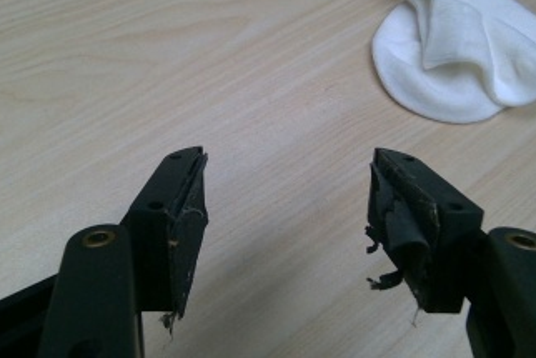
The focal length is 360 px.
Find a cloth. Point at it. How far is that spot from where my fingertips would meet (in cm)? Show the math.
Where the fingertips would meet: pixel (288, 182), depth: about 11.4 cm
Cloth: pixel (466, 52), depth: about 17.0 cm
Ahead = object depth - fingertip depth = 17.0 - 11.4 = 5.6 cm
Right of the fingertips: about 8.9 cm
Down from the fingertips: about -5.8 cm
Straight-line distance = sqrt(ahead^2 + right^2 + down^2) = sqrt(5.6^2 + 8.9^2 + (-5.8)^2) = 12.0 cm
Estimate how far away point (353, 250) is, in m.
0.134
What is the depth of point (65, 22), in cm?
17.8
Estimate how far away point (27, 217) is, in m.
0.129
